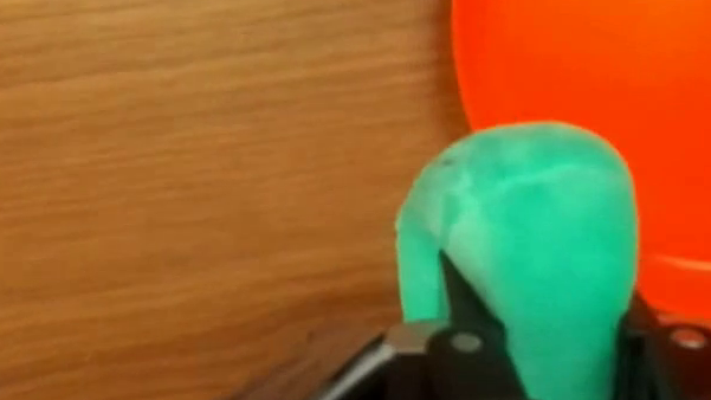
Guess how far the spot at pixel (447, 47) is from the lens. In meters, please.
0.281 m.

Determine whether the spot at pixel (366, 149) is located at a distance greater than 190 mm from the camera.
Yes.

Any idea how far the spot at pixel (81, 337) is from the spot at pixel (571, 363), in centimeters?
19.4 cm.

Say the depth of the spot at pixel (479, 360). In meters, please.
0.123 m.

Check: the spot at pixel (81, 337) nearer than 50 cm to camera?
Yes.

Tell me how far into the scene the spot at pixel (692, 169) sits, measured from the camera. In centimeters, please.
28.5 cm.

